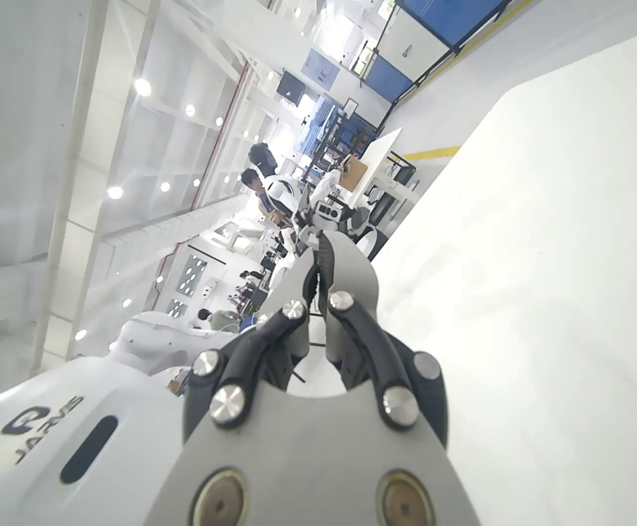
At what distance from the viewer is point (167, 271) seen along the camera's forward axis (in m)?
5.23

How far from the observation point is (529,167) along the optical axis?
35.6 cm

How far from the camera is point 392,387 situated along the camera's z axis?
0.06 m

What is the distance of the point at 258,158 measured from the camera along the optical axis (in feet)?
5.88

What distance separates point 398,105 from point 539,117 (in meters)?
4.91

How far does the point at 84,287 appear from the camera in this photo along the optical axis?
12.080 ft

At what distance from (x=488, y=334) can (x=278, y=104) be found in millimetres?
6419

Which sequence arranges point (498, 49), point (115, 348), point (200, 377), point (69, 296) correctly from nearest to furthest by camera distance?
point (200, 377) → point (115, 348) → point (498, 49) → point (69, 296)

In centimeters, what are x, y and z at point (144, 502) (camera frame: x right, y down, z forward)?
(-21.1, 29.6, 25.9)

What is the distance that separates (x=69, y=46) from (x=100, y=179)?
1521 millimetres

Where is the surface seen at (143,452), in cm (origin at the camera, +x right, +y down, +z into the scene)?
(-23.7, 26.4, 29.2)

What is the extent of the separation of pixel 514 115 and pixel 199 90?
5.61 m

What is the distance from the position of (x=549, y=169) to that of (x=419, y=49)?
13.097 ft

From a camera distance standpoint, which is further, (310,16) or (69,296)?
(310,16)

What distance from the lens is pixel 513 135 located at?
42.1cm

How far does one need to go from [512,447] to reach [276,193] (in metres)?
1.67

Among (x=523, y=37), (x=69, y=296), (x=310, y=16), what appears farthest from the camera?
(x=310, y=16)

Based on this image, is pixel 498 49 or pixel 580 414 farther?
pixel 498 49

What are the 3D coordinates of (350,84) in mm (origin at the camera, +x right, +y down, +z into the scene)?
(574, -3332, 4399)

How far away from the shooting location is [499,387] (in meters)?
0.25

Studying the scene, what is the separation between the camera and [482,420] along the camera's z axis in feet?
0.81

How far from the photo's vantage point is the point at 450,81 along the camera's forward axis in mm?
2521

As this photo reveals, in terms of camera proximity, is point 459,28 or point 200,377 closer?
point 200,377
